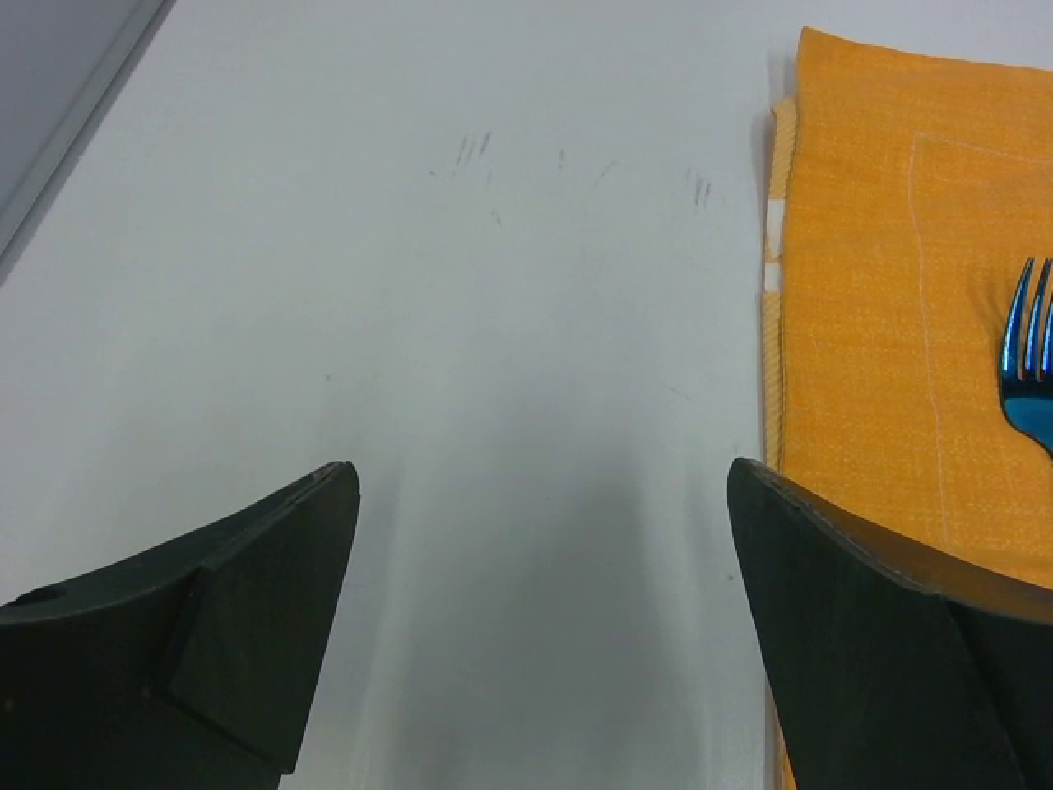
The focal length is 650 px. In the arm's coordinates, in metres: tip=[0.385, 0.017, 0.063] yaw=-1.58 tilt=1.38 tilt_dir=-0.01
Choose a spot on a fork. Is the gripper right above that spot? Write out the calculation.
Fork: at (1025, 382)
Where the gripper would land: (542, 537)
Gap right in the image ≈ 0.156 m
Gap up in the image ≈ 0.048 m
Image right, in the arm's axes = (cos(yaw), sin(yaw)) = (cos(-1.58), sin(-1.58)) = (-0.009, -1.000)
Image up, in the arm's axes = (-sin(yaw), cos(yaw)) = (1.000, -0.009)
Move = gap right × image right + gap up × image up = 0.156 × (-0.009, -1.000) + 0.048 × (1.000, -0.009) = (0.047, -0.156) m
Goal = tip + move = (0.385, 0.017) + (0.047, -0.156) = (0.432, -0.139) m
Distance to move = √(0.047² + (-0.156)²) = 0.163 m
Lined up (within 0.02 m)? 0.163 ≥ 0.02, so no
